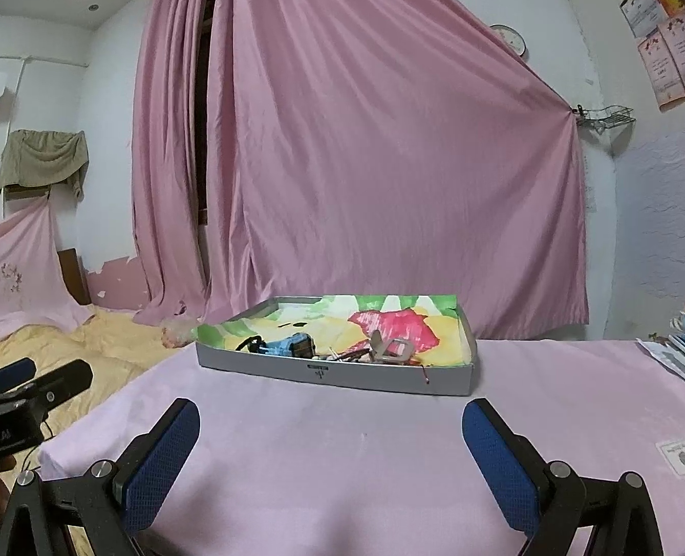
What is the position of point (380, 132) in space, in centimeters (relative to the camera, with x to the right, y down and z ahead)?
(14.8, -56.5, 112.3)

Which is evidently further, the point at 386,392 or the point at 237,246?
the point at 237,246

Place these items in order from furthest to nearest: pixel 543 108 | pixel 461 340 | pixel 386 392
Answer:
pixel 543 108 → pixel 461 340 → pixel 386 392

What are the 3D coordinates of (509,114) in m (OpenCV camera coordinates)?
(0.641, -0.647, 0.972)

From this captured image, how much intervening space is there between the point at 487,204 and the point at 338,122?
2.126ft

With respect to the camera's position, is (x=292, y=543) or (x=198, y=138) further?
(x=198, y=138)

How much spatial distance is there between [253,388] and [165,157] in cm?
155.7

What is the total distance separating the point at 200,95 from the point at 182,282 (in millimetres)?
1043

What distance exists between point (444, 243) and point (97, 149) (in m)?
2.429

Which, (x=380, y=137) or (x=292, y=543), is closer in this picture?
(x=292, y=543)

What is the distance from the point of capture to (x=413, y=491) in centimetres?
17.8

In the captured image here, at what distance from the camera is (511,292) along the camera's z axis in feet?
3.413

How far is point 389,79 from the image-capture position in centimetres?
107.6

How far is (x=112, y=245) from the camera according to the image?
5.823 feet

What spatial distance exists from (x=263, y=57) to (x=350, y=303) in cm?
121.8

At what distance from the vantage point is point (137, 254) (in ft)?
5.511

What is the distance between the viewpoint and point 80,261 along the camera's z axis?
1941mm

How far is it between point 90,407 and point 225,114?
4.101ft

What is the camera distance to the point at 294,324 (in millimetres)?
529

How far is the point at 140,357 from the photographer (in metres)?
1.126

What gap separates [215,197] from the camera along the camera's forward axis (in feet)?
4.046

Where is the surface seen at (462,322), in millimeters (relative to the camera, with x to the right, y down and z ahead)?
(180, 64, 447)

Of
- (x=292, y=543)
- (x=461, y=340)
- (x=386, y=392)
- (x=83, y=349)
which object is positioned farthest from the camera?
(x=83, y=349)
